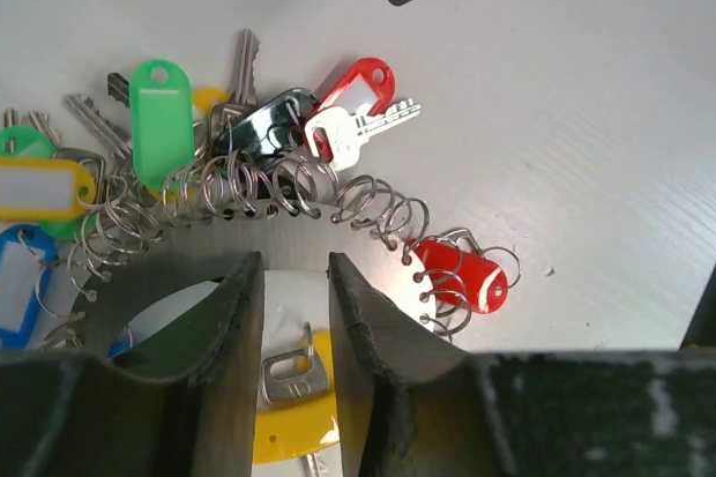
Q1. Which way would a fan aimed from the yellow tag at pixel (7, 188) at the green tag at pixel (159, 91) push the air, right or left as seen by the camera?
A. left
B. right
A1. B

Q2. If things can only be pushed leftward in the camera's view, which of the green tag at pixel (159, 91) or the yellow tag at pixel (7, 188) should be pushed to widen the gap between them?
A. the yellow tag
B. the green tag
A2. A

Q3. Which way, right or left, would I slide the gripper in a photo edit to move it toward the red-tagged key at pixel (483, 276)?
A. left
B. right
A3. B

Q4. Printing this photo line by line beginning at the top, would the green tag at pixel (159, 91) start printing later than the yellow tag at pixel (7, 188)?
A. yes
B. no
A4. B

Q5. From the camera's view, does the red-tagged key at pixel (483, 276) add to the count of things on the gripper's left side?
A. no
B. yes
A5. A

